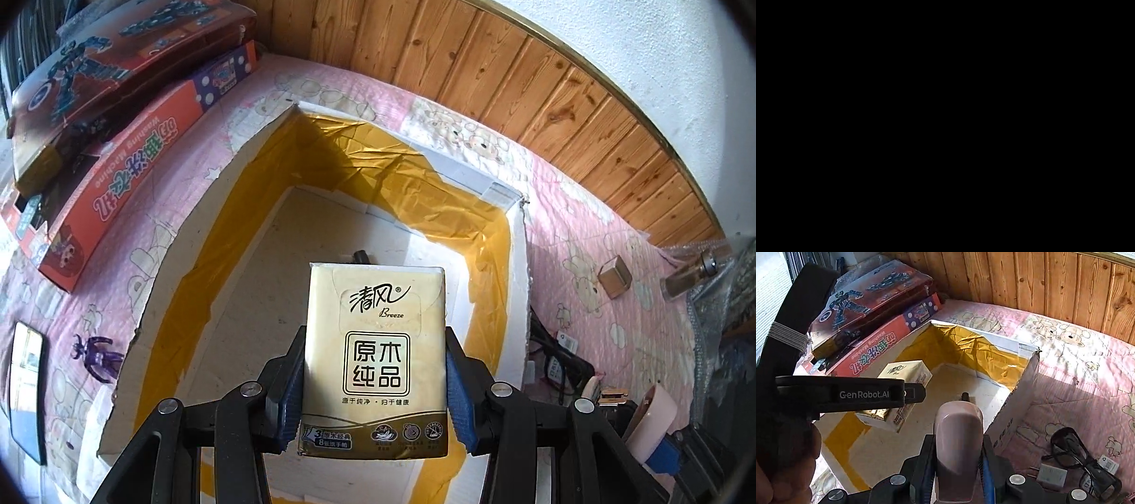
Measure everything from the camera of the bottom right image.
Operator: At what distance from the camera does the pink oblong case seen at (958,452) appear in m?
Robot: I'd estimate 0.098m.
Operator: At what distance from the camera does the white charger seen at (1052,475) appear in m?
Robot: I'd estimate 0.247m.
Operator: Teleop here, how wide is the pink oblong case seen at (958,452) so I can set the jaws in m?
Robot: 0.023m, roughly.
